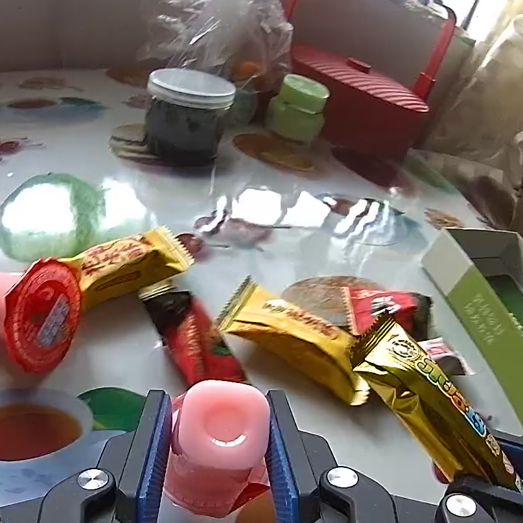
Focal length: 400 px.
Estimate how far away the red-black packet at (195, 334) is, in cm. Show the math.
True size ≈ 2.5 cm
Edges: (166, 353), (213, 323)
Size in the image = √((213 − 166)² + (353 − 323)²) = 56 px
Distance = focal length × true size / size in the image = 400 × 2.5 / 56 = 17.9 cm
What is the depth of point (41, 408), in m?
0.153
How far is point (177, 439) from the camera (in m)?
0.101
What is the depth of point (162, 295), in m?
0.176
